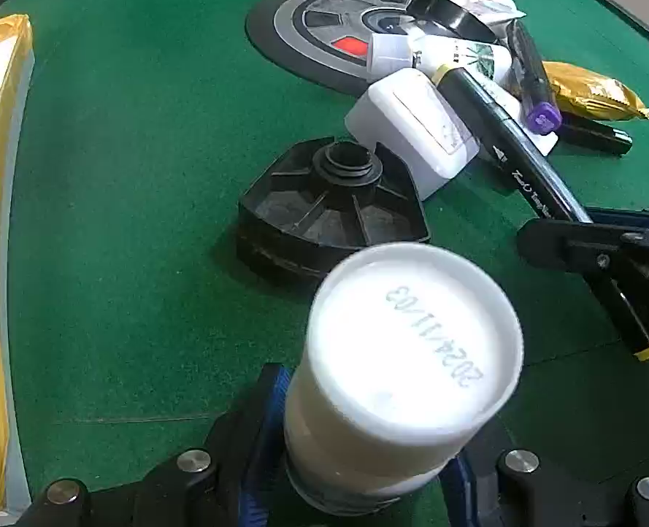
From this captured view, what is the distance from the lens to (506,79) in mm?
216

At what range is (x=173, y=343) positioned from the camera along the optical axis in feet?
0.457

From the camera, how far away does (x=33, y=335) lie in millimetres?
134

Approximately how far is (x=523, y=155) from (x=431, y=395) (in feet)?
0.449

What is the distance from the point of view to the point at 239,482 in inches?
2.79

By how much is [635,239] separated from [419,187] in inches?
3.39

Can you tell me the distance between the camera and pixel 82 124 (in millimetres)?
206

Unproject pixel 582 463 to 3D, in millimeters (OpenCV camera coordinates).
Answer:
(85, 67, 122)

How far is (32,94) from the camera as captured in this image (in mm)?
224

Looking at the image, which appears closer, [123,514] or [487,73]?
[123,514]

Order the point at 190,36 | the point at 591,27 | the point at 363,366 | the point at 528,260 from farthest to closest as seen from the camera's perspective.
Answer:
the point at 591,27 > the point at 190,36 > the point at 528,260 > the point at 363,366

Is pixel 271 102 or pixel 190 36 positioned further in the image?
pixel 190 36

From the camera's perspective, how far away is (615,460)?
12.2 cm

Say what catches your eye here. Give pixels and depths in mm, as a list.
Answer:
- marker [525,160]: 162 mm
- white plastic bottle [412,358]: 61 mm

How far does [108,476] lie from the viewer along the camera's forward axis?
4.35 inches

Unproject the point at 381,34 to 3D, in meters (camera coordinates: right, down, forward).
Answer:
(0.030, -0.126, 0.224)

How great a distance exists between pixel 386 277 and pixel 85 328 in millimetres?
118

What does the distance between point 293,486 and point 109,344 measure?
0.075 metres
